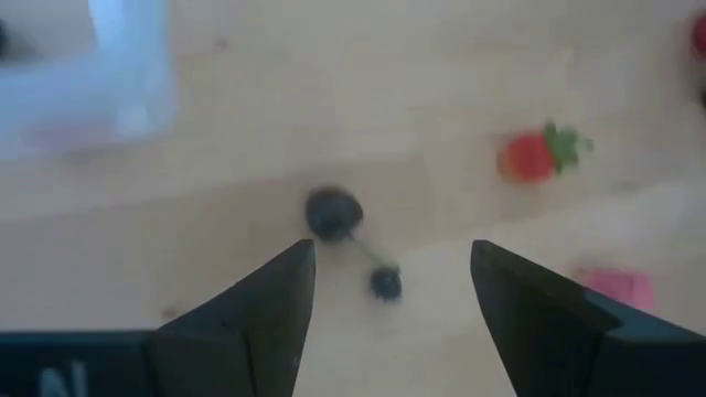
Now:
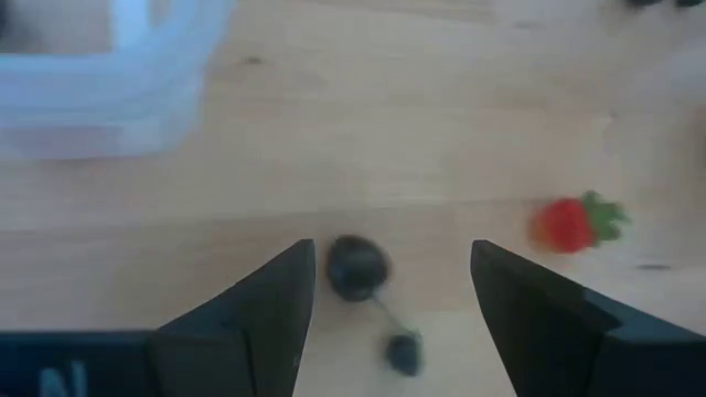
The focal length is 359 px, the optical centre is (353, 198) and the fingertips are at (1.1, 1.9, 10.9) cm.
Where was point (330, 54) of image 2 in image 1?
[292, 25]
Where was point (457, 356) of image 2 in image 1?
[434, 283]
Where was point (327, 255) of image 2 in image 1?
[305, 206]
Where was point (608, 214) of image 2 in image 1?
[571, 142]
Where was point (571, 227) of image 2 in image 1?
[538, 158]
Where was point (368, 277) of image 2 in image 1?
[344, 221]
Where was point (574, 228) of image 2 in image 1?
[540, 159]
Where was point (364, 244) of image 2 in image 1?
[338, 193]
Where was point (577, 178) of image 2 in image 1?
[540, 110]
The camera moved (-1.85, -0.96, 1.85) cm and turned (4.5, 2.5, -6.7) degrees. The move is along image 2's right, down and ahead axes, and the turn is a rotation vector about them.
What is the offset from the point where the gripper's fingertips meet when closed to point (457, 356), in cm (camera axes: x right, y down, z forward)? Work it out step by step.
In image 1: (434, 283)
Lens distortion: small
Without the rotation = (434, 283) rotated by (-4.5, -2.5, 6.7) degrees = (407, 321)
Parallax in x = 407 - 457 = -50 px
Pixels from centre = 407 - 353 = 54 px
Depth = (focal length * move right - pixels from centre * move ahead) / parallax = (359 * (-1.85) - 54 * 1.85) / (-50) = (-664.15 - 99.9) / (-50) = -764.05 / (-50) = 15.3 cm
Right of the camera = (x - centre x) * depth / focal length = (457 - 353) * 15.3 / 359 = 4.4 cm
Down from the camera = (y - centre y) * depth / focal length = (356 - 198) * 15.3 / 359 = 6.7 cm
Offset = (right, down, depth) - fingertips = (4.4, 6.7, 15.3) - (1.1, 1.9, 10.9) = (3.3, 4.8, 4.4) cm
Between the fingers? no
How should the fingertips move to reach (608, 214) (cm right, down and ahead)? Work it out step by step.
In image 1: (571, 142)
Lens distortion: small
Without the rotation = (571, 142) rotated by (-4.5, -2.5, 6.7) degrees = (552, 196)
Parallax in x = 552 - 608 = -56 px
Pixels from centre = 552 - 353 = 199 px
Depth = (focal length * move right - pixels from centre * move ahead) / parallax = (359 * (-1.85) - 199 * 1.85) / (-56) = (-664.15 - 368.15) / (-56) = -1032.3 / (-56) = 18.4 cm
Right of the camera ~ 13.3 cm
Down from the camera ~ 0.8 cm
Offset = (right, down, depth) - fingertips = (13.3, 0.8, 18.4) - (1.1, 1.9, 10.9) = (12.2, -1.1, 7.5) cm
Between the fingers? no
